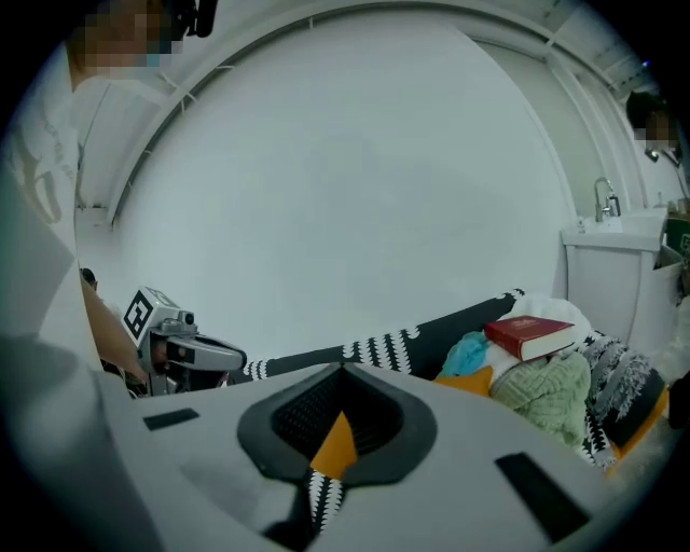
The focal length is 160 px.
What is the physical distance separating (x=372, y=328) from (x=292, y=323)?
34.3 centimetres

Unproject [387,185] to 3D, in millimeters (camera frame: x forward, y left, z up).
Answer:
(541, -156, 342)

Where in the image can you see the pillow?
(337, 445)

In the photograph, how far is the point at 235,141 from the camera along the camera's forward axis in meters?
0.594

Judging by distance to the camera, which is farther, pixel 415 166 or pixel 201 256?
pixel 201 256

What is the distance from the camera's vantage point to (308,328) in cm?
67.3

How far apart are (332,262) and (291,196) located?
1.041 feet

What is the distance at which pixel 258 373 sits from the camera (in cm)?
68.8

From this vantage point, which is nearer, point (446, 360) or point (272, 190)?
point (446, 360)

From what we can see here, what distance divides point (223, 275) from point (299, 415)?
0.880 m

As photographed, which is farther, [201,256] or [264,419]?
[201,256]

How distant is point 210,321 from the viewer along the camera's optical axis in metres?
0.775

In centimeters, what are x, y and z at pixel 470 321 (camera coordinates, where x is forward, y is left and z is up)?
(51.2, -46.9, -16.1)

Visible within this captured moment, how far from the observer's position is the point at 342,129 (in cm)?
52.6

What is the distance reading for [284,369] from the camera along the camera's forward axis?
2.182ft

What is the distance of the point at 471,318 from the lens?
516mm

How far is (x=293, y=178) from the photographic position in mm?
585

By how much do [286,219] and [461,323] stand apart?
0.794 m
